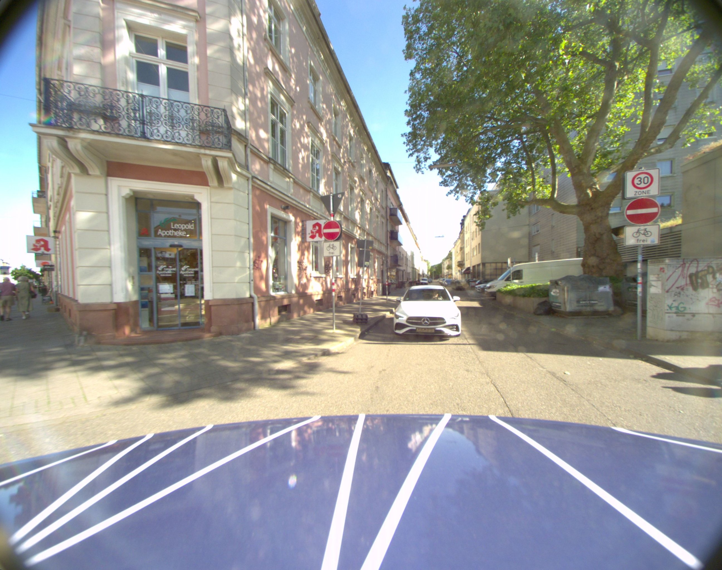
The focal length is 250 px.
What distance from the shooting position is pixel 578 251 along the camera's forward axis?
22955mm

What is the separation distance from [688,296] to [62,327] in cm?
1783

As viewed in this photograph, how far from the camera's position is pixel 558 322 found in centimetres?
1026

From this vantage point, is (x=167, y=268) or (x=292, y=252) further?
(x=167, y=268)

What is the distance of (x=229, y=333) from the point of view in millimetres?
6322

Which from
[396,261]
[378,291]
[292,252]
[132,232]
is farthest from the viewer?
[396,261]

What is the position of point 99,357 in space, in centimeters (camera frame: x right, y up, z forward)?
(-543, -144, 524)

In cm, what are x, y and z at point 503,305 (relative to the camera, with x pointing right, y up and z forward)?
(924, -117, 1665)

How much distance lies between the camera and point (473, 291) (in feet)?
111

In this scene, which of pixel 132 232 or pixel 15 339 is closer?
pixel 132 232

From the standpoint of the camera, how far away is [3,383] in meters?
4.09

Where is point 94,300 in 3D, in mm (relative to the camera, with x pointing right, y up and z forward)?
(-5851, -278, 5544)

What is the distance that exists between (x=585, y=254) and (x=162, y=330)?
19.1 metres

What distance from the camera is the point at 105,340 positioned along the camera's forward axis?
5.57m

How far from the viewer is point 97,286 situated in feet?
18.2

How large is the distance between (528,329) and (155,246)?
12.2 metres

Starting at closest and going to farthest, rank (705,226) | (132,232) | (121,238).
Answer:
(121,238)
(132,232)
(705,226)

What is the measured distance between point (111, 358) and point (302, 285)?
5.63m

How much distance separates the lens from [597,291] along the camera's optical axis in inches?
365

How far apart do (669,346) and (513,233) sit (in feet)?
111

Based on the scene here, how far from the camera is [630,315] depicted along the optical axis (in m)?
10.1

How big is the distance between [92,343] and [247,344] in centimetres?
312

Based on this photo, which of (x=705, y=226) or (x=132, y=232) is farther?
(x=705, y=226)
